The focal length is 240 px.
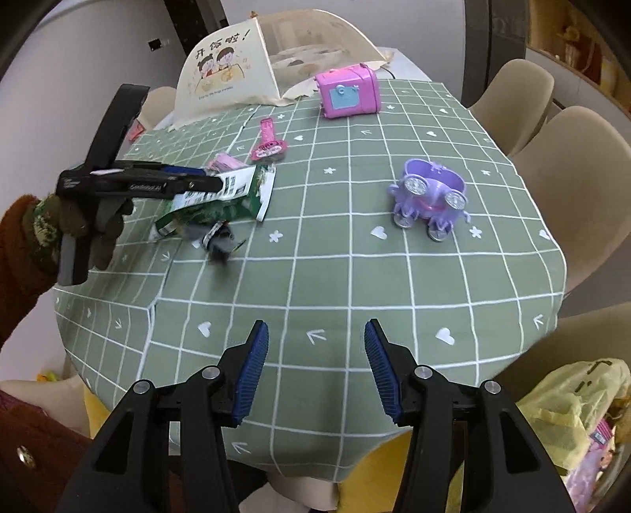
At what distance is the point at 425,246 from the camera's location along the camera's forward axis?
0.660 ft

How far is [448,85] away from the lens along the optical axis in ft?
4.388

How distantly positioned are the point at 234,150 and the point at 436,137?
1.027 feet

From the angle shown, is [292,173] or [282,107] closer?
[292,173]

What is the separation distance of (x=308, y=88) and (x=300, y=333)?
504mm

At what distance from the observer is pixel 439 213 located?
0.187 m

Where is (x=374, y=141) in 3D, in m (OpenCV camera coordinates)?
(0.080, -0.169, 0.295)

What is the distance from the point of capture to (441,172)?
202 mm

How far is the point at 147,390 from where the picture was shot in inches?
2.38

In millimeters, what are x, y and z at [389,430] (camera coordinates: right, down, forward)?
(50, 113, 134)

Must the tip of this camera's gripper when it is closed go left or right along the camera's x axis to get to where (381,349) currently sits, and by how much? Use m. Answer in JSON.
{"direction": "right", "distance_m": 0.026}

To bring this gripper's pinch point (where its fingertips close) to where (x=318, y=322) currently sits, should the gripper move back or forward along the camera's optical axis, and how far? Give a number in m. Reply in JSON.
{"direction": "forward", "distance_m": 0.055}

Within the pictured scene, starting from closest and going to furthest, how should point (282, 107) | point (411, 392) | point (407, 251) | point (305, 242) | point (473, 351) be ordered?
point (411, 392)
point (473, 351)
point (407, 251)
point (305, 242)
point (282, 107)

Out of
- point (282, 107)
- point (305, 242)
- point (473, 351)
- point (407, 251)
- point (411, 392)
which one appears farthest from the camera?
point (282, 107)

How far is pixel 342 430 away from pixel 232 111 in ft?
2.016

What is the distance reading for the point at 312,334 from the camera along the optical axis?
181 mm

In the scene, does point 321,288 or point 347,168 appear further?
point 347,168

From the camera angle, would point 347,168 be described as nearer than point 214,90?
Yes

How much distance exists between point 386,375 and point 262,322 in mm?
65

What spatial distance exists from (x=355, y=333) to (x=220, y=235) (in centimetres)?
16.0

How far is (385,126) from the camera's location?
1.029 feet

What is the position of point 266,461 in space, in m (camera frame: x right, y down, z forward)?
(-0.036, 0.145, 0.135)

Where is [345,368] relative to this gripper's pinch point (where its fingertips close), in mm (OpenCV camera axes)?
(20, 37, 33)

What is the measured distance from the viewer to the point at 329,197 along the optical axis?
9.88 inches

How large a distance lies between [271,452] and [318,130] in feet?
1.304

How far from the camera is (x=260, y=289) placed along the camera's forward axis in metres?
0.209

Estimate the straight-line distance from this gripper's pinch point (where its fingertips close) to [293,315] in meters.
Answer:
0.065
